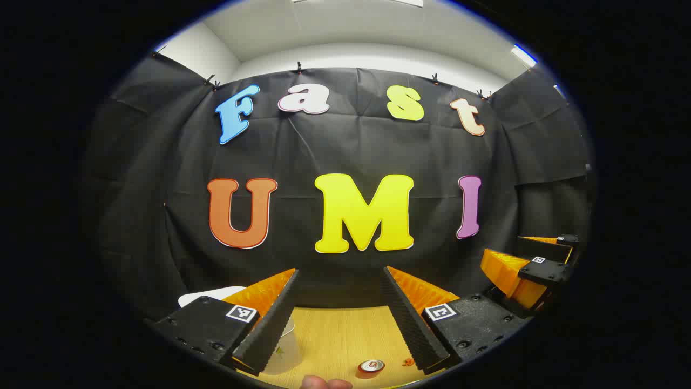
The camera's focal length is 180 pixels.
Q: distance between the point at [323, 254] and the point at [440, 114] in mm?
835
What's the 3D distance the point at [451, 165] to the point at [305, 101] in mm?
667
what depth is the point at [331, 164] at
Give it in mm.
594
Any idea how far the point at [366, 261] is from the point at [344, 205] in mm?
233
